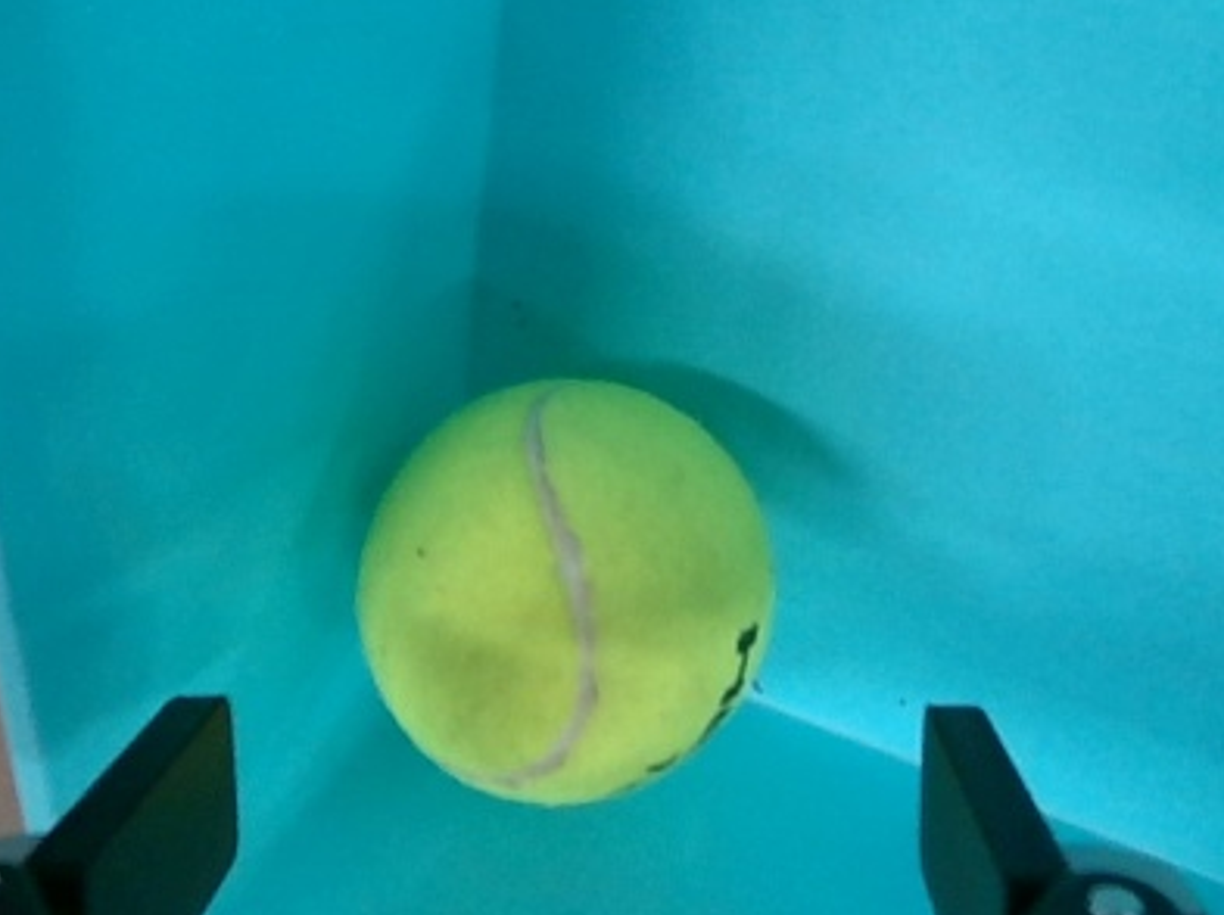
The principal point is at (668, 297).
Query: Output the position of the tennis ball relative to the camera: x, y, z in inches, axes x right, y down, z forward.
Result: (-0.6, 1.6, 6.5)
